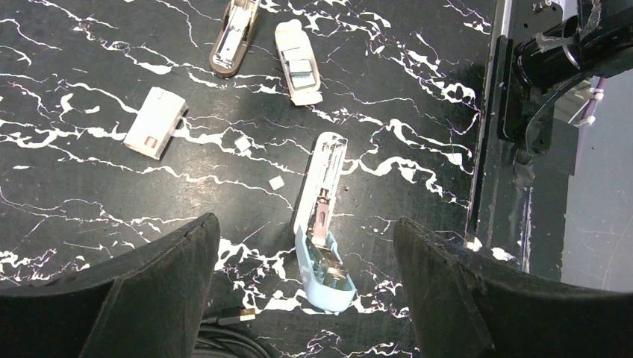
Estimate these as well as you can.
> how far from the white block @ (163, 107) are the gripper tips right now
Roughly 184 millimetres.
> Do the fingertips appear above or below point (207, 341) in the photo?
Above.
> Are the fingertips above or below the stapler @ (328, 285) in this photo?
Above.
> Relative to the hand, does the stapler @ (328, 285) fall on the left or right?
Right.
